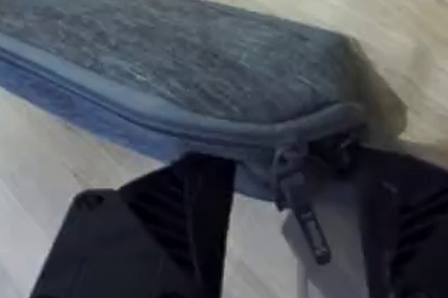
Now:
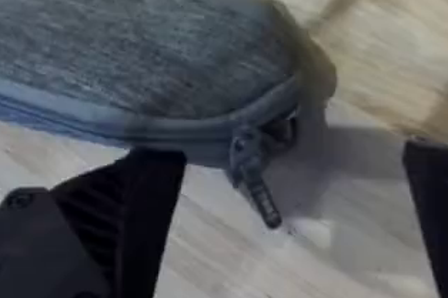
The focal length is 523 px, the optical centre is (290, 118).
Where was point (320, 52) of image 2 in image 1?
[391, 108]
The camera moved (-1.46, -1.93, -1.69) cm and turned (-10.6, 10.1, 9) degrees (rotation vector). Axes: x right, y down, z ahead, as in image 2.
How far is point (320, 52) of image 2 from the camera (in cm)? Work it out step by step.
In image 1: (391, 108)
Lens distortion: small
Without the rotation = (391, 108) rotated by (10.6, -10.1, -9) degrees = (288, 2)
Disparity in y = 2 − 52 = -50 px
Pixels from centre = 2 − 118 = -116 px
Depth = (focal length × move down − pixels from centre × move ahead) ÷ disparity = (523 × (-1.93) − (-116) × (-1.69)) ÷ (-50) = (-1009.39 − 196.04) ÷ (-50) = -1205.43 ÷ (-50) = 24.1 cm
